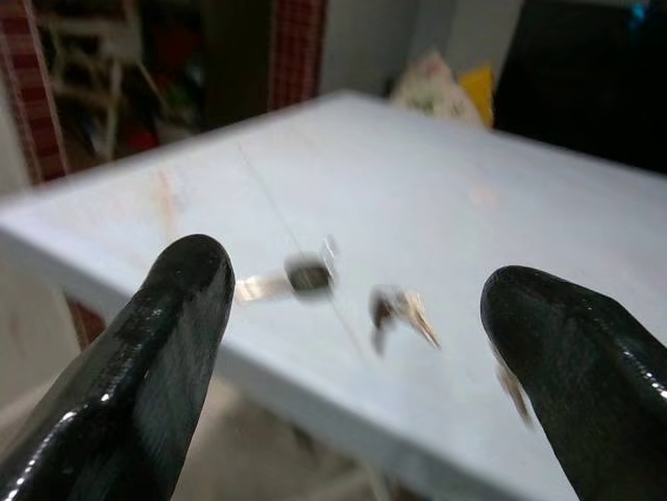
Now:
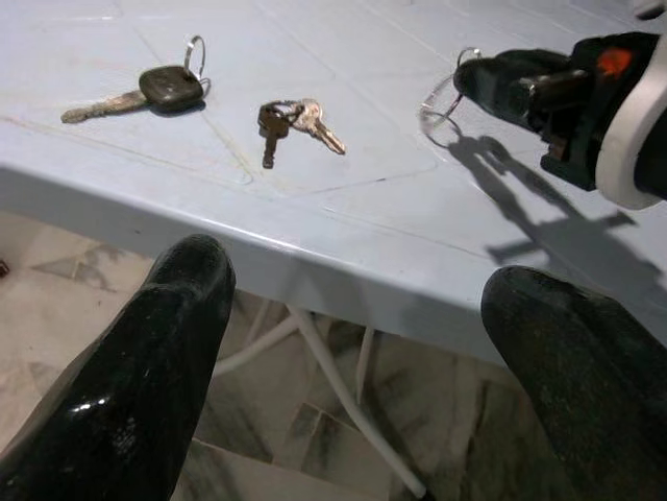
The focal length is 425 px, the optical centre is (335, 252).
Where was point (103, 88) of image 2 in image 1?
[262, 271]
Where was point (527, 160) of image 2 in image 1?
hidden
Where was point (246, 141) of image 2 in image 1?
[363, 329]
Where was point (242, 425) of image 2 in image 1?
out of view
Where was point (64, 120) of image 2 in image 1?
hidden
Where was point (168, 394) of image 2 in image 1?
on the gripper
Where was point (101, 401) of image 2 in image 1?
on the gripper
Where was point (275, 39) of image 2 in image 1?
[394, 231]
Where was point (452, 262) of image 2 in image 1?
out of view
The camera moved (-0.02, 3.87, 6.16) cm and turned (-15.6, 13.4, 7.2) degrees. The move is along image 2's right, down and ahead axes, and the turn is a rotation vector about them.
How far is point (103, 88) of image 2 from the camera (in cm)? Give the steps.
In image 1: (262, 271)
Lens distortion: small
Without the rotation = (262, 271) rotated by (15.6, -13.4, -7.2) degrees = (146, 167)
Shift in y = 167 - 88 = 79 px
Pixels from centre = 167 - 252 = -85 px
Depth = (focal length · move down - pixels from centre · move ahead) / shift = (425 · 3.87 - (-85) · 6.16) / 79 = (1644.75 - (-523.6)) / 79 = 2168.35 / 79 = 27.4 cm
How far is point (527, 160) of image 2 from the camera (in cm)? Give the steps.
In image 1: hidden, so can't triangulate
Depth ≈ 28.2 cm
